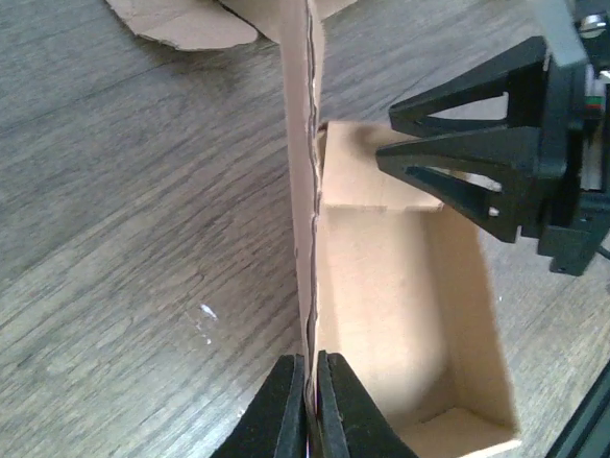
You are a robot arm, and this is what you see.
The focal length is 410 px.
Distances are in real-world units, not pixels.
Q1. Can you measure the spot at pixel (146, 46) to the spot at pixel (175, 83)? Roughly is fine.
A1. About 3cm.

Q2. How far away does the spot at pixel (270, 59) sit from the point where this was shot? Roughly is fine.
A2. About 28cm.

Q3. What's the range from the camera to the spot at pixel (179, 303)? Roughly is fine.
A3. About 24cm.

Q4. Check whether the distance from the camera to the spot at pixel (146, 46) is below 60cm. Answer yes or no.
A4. Yes.

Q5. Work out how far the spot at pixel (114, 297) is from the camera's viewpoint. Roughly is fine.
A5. About 23cm.

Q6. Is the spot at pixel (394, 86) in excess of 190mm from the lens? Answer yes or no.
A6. Yes.

